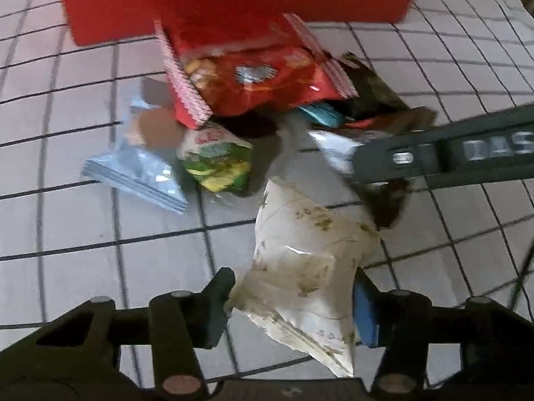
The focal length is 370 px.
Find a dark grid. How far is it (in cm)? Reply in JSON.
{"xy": [25, 137], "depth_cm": 19.0}
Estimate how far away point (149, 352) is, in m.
0.154
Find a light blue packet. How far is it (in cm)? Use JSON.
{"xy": [135, 169], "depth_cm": 17.9}
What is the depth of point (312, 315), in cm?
13.0
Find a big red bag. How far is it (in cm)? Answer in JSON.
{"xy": [254, 76], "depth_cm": 19.1}
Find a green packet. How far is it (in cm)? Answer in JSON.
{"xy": [218, 159], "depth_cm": 17.7}
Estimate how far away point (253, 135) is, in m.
0.215
